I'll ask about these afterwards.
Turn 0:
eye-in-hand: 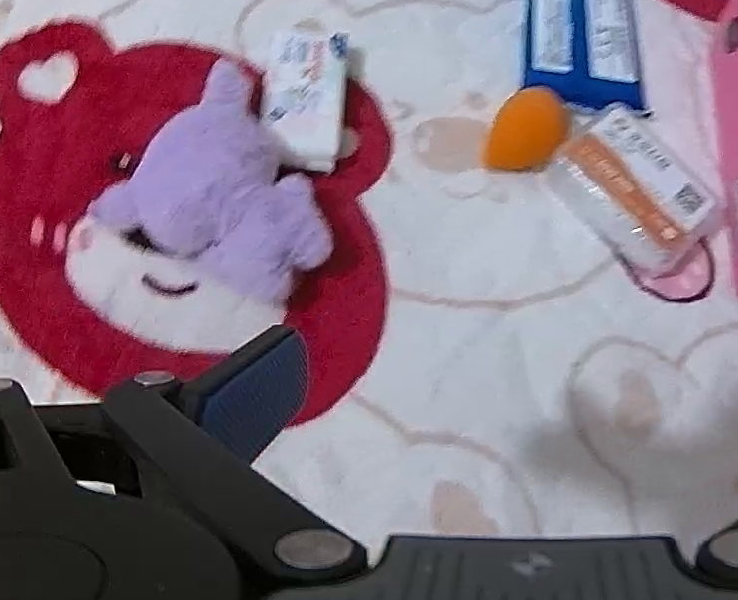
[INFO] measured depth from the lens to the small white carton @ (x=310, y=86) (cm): 38.1
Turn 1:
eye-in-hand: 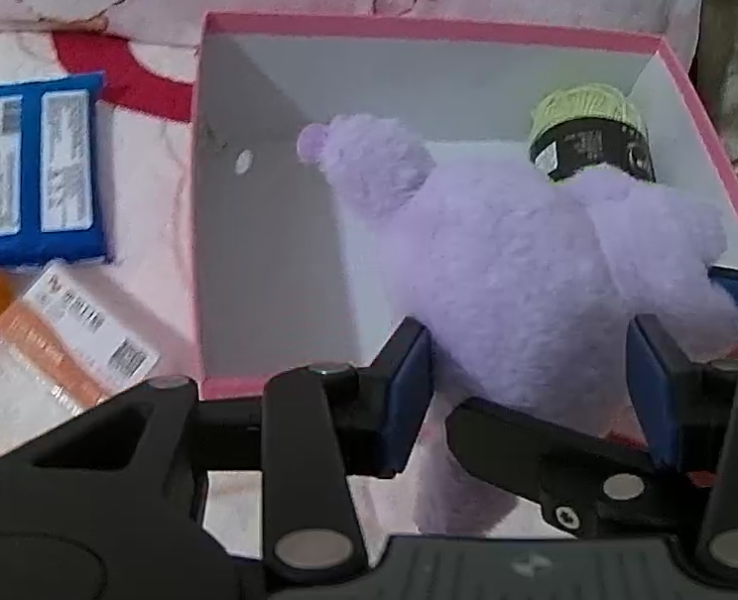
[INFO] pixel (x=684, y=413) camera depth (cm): 10.0
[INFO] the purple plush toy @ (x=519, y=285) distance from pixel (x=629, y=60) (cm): 34.1
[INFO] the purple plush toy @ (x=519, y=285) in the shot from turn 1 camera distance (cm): 14.5
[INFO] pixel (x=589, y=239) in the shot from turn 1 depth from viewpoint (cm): 15.4
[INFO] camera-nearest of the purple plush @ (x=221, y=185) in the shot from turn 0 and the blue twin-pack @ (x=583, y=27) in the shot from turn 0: purple plush
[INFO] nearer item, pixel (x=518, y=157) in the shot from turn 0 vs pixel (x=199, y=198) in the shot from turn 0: pixel (x=199, y=198) in the shot from turn 0
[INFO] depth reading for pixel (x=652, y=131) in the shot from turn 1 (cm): 43.6
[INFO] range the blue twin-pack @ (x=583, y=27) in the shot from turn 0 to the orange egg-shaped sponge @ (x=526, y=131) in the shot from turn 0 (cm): 9.2
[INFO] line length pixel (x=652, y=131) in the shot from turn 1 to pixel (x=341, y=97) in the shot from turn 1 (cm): 19.7
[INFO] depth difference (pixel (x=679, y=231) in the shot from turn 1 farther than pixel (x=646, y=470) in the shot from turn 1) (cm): 6.1
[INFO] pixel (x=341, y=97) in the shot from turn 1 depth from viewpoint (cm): 42.8
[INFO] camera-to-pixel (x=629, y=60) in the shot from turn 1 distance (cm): 42.5
